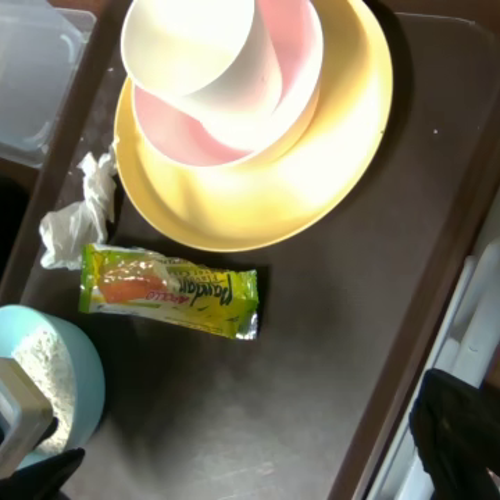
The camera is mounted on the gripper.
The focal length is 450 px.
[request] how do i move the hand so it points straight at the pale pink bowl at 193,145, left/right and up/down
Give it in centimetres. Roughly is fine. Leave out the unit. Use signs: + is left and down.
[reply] [0, -1]
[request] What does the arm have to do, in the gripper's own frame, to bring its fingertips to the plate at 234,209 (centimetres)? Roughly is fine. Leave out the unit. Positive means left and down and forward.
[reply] [-3, 3, 21]
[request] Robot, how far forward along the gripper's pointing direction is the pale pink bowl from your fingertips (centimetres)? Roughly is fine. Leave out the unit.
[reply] 22
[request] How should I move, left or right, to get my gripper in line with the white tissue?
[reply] left
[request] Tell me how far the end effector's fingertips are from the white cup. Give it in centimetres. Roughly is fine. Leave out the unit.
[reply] 20
